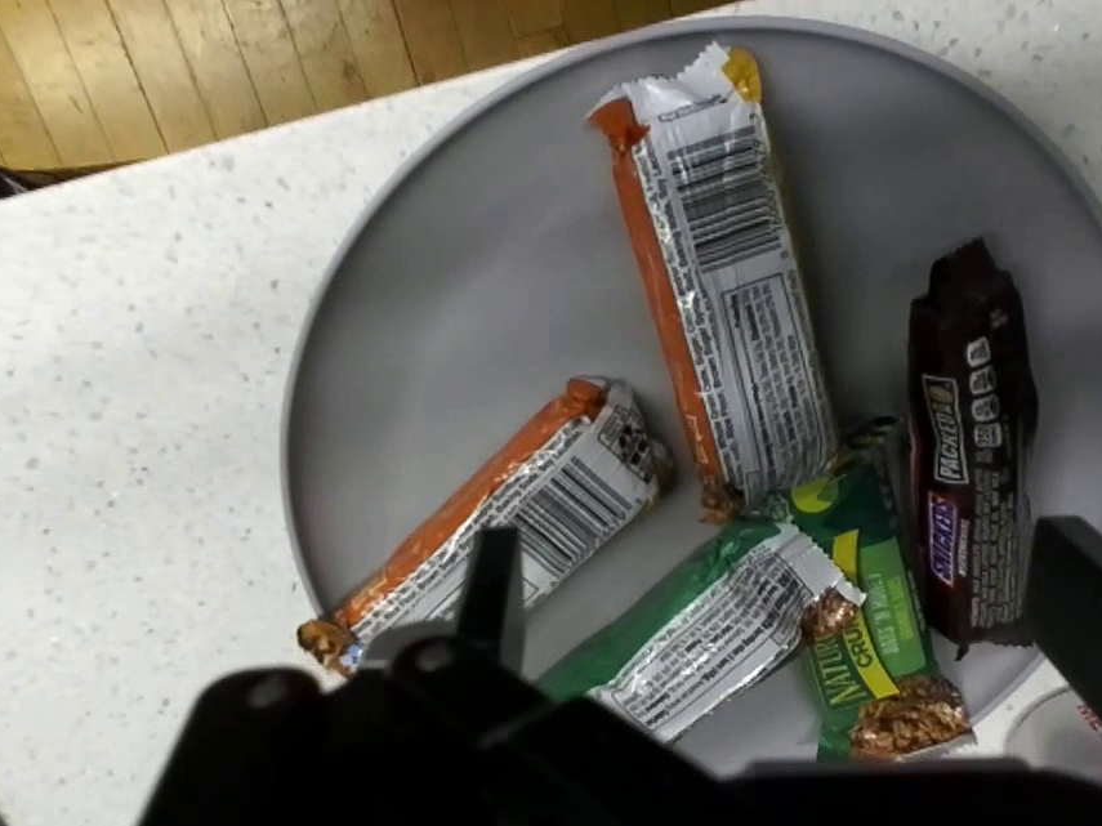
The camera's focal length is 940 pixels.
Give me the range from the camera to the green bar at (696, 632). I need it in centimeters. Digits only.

28

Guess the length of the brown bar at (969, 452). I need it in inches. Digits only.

5

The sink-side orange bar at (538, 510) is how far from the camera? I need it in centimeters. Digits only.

28

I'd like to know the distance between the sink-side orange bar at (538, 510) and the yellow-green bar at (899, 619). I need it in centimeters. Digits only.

12

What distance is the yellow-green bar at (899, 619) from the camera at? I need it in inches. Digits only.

12

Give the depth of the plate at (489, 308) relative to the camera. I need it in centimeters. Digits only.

27

